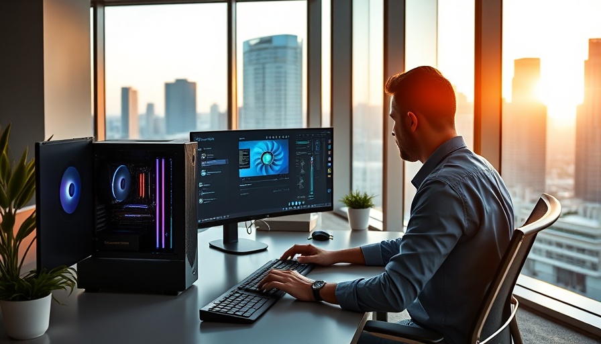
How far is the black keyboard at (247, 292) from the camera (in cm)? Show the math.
Edges: (210, 322), (297, 261)
Actual span ≈ 31.3 cm
Span in the image = √((297 − 210)² + (322 − 261)²) = 106 px
Focal length ≈ 540 px
Depth = focal length × actual span ÷ span in the image = 540 × 31.3 ÷ 106 = 159.5 cm
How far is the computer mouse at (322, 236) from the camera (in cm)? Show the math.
Edges: (309, 237), (333, 236)
Actual span ≈ 11.0 cm
Span in the image = √((333 − 309)² + (237 − 236)²) = 24 px
Depth = focal length × actual span ÷ span in the image = 540 × 11.0 ÷ 24 = 247.5 cm
